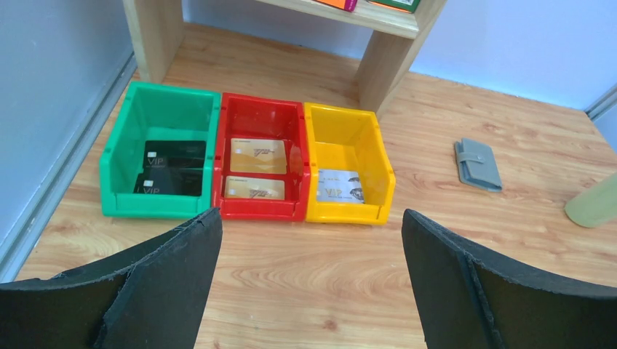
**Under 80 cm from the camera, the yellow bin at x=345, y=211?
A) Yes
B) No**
A

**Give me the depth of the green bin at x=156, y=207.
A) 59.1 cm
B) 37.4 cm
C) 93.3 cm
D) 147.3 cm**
B

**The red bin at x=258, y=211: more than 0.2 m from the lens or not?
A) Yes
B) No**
A

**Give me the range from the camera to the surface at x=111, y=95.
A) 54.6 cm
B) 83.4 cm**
A

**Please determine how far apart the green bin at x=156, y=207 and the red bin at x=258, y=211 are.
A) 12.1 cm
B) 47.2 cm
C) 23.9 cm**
A

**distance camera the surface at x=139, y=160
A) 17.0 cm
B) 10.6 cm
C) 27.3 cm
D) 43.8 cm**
D

